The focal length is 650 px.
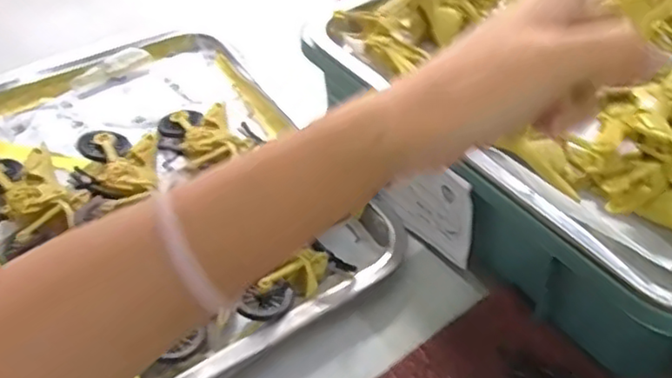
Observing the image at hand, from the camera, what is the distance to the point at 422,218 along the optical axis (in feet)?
1.506

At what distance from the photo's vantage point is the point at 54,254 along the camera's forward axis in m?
0.282

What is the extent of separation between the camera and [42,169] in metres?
0.518

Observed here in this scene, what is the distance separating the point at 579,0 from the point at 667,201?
0.477ft

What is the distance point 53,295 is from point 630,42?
0.796 feet

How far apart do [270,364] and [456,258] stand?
0.453 feet

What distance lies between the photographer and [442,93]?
24.2 centimetres

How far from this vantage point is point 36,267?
280 mm

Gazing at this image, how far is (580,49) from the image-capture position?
22.8 centimetres

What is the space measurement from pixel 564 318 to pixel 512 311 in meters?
0.036

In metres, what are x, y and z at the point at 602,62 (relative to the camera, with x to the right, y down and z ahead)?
(0.101, -0.048, 0.234)

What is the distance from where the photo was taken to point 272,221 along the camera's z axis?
0.268 m

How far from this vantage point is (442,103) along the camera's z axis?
243 millimetres

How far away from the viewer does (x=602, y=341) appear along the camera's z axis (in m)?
0.380

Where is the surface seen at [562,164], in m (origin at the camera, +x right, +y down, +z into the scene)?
(0.136, -0.015, 0.372)

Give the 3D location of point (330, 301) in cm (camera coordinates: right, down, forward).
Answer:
(-0.1, 7.0, 41.7)

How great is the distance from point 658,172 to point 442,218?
144 mm

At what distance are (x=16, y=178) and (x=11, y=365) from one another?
0.274 m
